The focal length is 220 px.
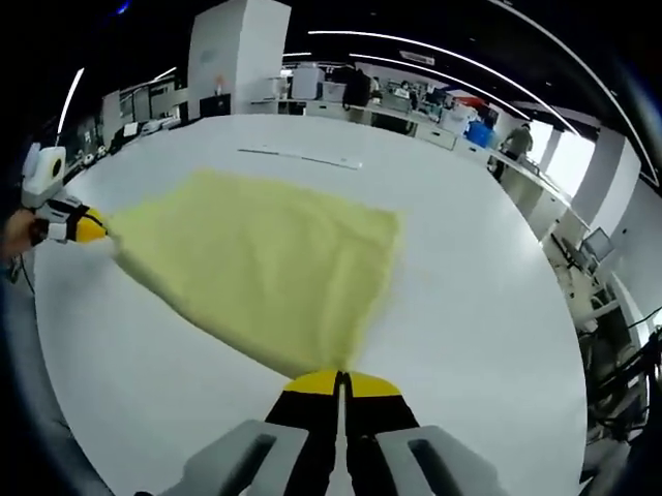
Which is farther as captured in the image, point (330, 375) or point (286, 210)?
point (286, 210)

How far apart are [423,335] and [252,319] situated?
13.8 centimetres

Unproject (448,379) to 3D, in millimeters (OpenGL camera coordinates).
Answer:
(86, -88, -141)

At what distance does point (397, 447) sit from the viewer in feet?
0.143

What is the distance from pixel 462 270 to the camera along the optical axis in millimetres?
232

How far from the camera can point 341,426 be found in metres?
0.116

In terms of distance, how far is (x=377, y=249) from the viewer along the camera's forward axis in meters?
0.222

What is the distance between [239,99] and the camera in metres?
1.845

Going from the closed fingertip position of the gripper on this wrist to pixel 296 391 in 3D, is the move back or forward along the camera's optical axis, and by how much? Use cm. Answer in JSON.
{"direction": "back", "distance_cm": 4.6}

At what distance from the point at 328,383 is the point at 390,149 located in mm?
638

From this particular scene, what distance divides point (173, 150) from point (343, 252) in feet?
2.186

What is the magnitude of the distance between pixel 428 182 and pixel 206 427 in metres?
0.513

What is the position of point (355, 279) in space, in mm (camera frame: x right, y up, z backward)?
(14, -10, -189)

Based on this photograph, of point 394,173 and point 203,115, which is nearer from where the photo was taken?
point 394,173

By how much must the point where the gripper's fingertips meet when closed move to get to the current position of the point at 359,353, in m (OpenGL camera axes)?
(0.003, -0.007, -0.023)

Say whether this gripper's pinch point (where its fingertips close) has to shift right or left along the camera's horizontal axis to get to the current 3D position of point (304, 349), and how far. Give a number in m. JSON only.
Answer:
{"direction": "left", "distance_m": 0.036}

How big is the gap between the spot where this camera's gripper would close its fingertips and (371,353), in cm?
2.8

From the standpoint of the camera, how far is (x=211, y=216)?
23.2 centimetres

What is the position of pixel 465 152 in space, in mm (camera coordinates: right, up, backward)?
(1278, 1176, -1719)

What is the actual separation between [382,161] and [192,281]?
449 millimetres

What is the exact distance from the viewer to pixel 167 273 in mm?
169

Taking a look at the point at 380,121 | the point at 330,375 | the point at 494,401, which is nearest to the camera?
the point at 330,375

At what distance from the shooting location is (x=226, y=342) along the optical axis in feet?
0.457

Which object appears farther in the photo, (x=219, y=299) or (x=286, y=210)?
(x=286, y=210)

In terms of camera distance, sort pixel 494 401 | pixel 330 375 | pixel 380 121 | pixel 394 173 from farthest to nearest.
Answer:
pixel 380 121
pixel 394 173
pixel 494 401
pixel 330 375

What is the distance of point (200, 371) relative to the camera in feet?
0.392

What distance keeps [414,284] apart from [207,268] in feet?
0.661
